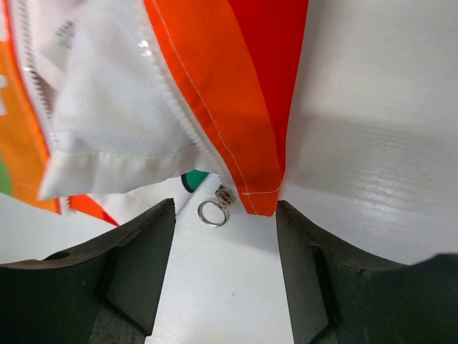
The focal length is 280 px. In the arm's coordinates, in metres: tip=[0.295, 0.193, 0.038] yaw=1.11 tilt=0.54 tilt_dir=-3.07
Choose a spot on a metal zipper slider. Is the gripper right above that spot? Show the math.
Metal zipper slider: at (225, 198)
Going straight down, the gripper lands at: (239, 183)
Gap right in the picture ≈ -0.009 m
Gap up in the picture ≈ -0.011 m
Picture right, in the arm's axes = (cos(yaw), sin(yaw)) = (cos(1.11), sin(1.11)) = (0.445, 0.896)
Picture up, in the arm's axes = (-sin(yaw), cos(yaw)) = (-0.896, 0.445)
Move = gap right * picture right + gap up * picture up = -0.009 * (0.445, 0.896) + (-0.011) * (-0.896, 0.445) = (0.006, -0.013) m
Goal = tip + move = (0.295, 0.193) + (0.006, -0.013) = (0.301, 0.180) m
Distance to move = sqrt(0.006^2 + (-0.013)^2) = 0.014 m
Lined up (within 0.02 m)? 0.014 < 0.02, so yes
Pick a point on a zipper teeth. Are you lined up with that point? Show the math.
Zipper teeth: at (31, 78)
Going straight down, the gripper lands at: (239, 183)
Gap right in the picture ≈ -0.126 m
Gap up in the picture ≈ 0.061 m
Picture right, in the arm's axes = (cos(yaw), sin(yaw)) = (cos(1.11), sin(1.11)) = (0.445, 0.896)
Picture up, in the arm's axes = (-sin(yaw), cos(yaw)) = (-0.896, 0.445)
Move = gap right * picture right + gap up * picture up = -0.126 * (0.445, 0.896) + 0.061 * (-0.896, 0.445) = (-0.111, -0.086) m
Goal = tip + move = (0.295, 0.193) + (-0.111, -0.086) = (0.184, 0.107) m
Distance to move = sqrt((-0.111)^2 + (-0.086)^2) = 0.140 m
Lined up (within 0.02 m)? 0.140 >= 0.02, so no
